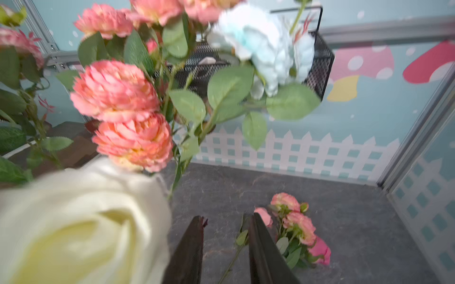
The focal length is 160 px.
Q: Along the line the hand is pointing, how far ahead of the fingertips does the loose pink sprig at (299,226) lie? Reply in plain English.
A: Along where the gripper points, the separation between its tips and the loose pink sprig at (299,226) is 20.0 centimeters.
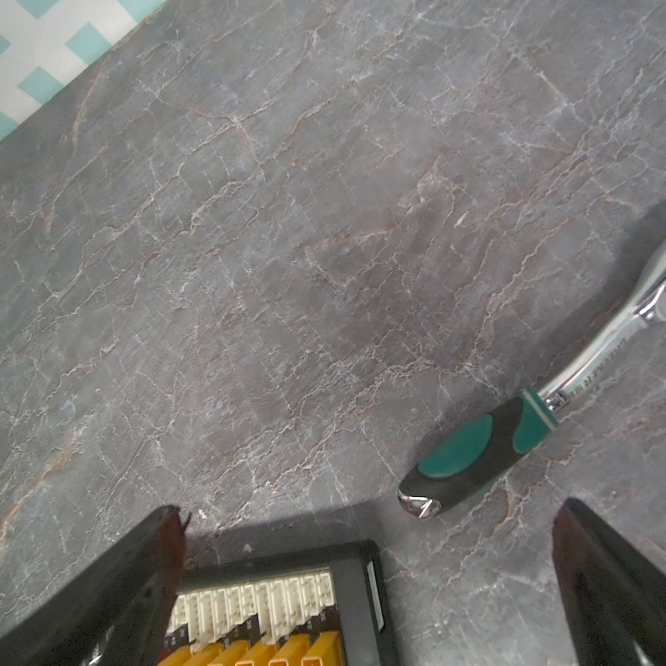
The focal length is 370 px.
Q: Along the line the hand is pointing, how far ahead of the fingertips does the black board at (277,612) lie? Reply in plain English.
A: Along where the gripper points, the separation between its tips and the black board at (277,612) is 2.1 centimeters.
